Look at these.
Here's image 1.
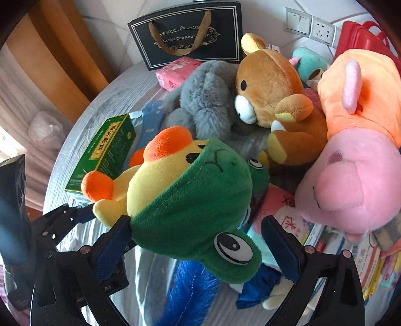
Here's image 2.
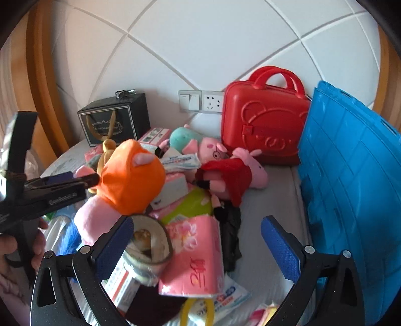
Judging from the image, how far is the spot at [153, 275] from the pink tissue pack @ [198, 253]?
Approximately 6.4 centimeters
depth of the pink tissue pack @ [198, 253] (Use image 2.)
Approximately 17.8 centimeters
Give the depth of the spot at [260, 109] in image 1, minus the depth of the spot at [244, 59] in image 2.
-22.2 centimeters
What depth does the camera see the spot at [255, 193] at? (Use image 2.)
Approximately 37.6 centimeters
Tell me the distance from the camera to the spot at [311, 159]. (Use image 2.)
Approximately 26.3 centimeters
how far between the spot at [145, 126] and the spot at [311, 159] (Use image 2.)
Approximately 55.2 centimeters
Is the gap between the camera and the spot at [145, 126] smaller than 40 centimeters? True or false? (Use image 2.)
False
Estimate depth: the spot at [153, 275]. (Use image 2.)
Approximately 15.2 centimeters
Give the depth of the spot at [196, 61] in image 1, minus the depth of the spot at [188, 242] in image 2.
6.6 centimeters
